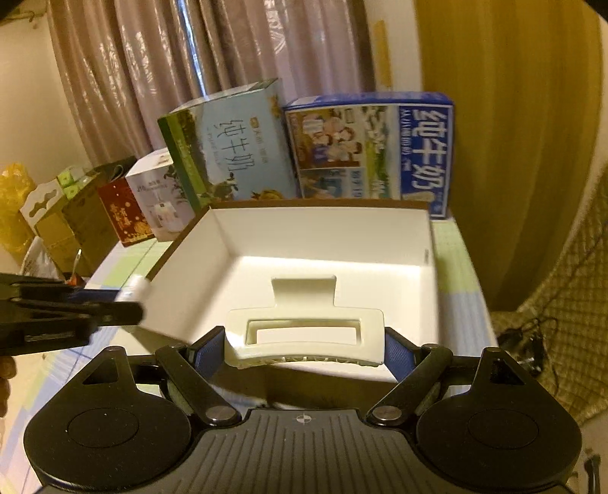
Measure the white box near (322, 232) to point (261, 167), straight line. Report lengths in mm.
roughly 156 mm
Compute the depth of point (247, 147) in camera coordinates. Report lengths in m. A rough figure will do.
It's roughly 0.43 m from the lens.
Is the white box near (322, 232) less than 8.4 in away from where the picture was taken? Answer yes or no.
No
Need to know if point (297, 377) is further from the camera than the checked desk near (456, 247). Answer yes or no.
No
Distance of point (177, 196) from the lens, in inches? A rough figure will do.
Depth: 20 in.
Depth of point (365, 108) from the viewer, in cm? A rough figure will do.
Somewhere near 39 cm.
